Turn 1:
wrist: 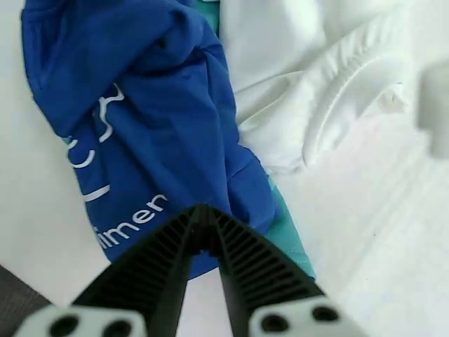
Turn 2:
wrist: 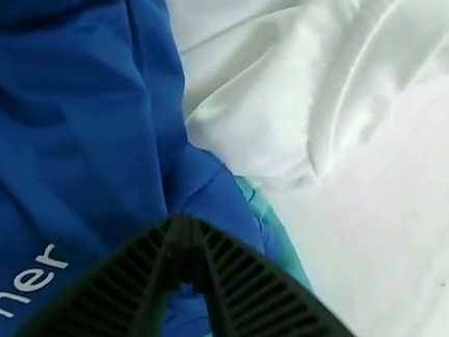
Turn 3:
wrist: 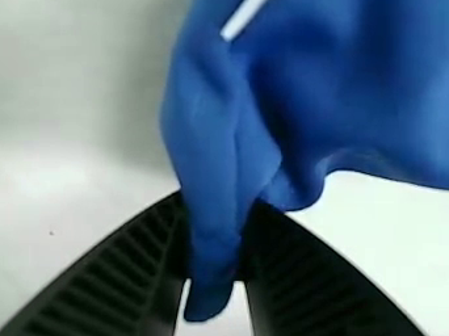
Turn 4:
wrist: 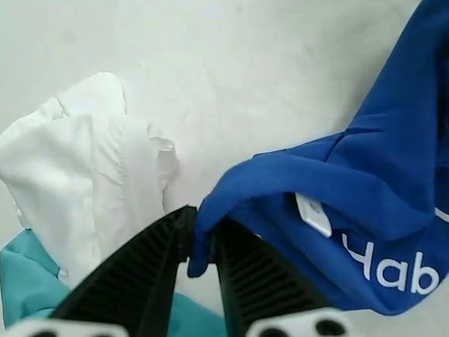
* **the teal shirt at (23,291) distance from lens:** 25.6 cm
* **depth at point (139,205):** 22.5 cm
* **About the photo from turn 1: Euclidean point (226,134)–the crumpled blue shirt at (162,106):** 4.0 cm
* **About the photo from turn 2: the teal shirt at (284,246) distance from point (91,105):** 10.6 cm
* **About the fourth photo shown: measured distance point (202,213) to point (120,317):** 5.0 cm
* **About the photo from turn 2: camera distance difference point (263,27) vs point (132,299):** 6.7 cm
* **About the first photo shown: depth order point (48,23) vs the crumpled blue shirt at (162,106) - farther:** point (48,23)
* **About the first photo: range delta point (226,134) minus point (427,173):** -4.3 cm
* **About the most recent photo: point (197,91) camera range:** 26.2 cm
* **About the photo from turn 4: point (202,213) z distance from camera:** 12.5 cm
